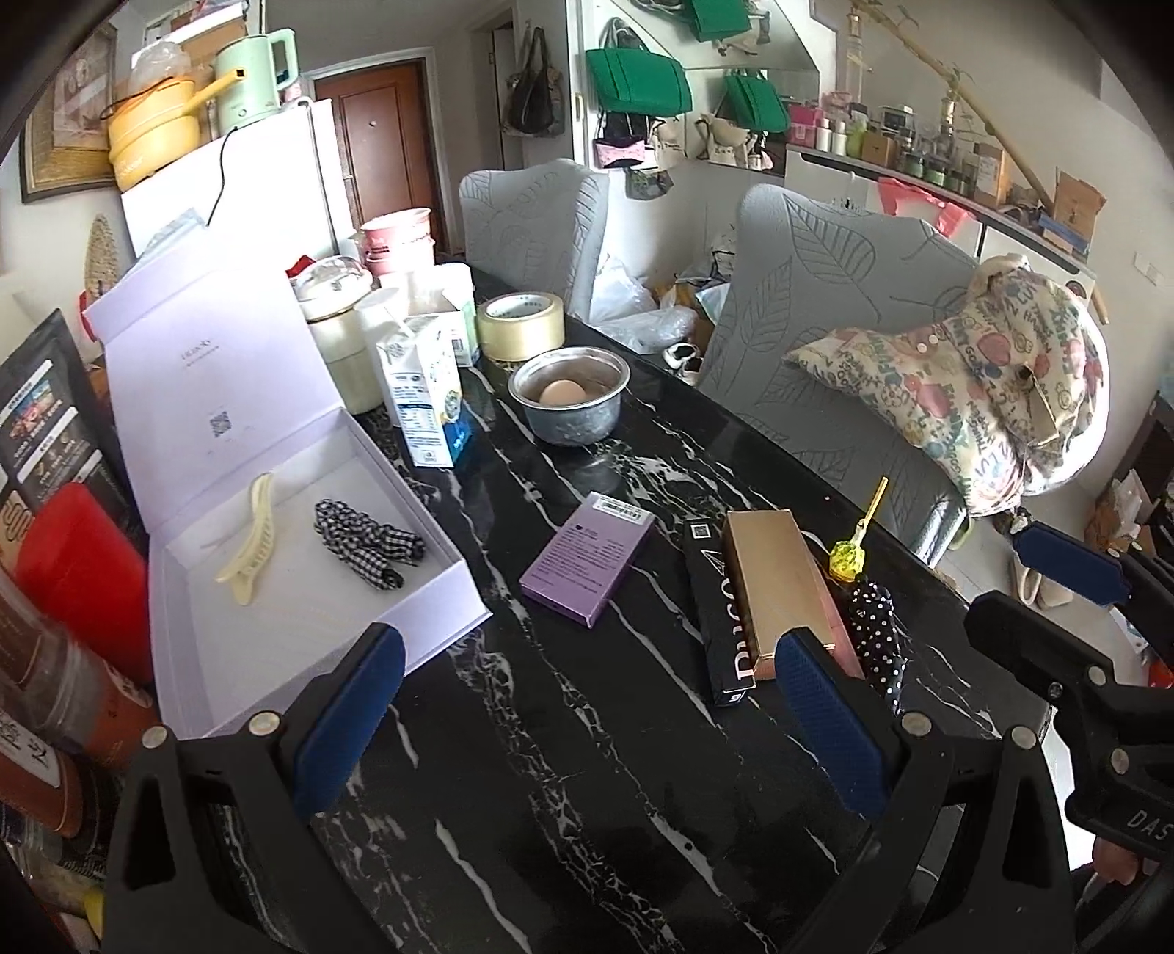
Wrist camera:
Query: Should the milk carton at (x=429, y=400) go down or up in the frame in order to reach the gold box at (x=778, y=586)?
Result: down
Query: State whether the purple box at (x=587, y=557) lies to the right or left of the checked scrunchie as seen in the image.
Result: right
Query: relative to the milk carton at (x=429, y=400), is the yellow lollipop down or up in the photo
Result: down
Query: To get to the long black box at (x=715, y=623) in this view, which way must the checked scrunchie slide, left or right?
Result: right
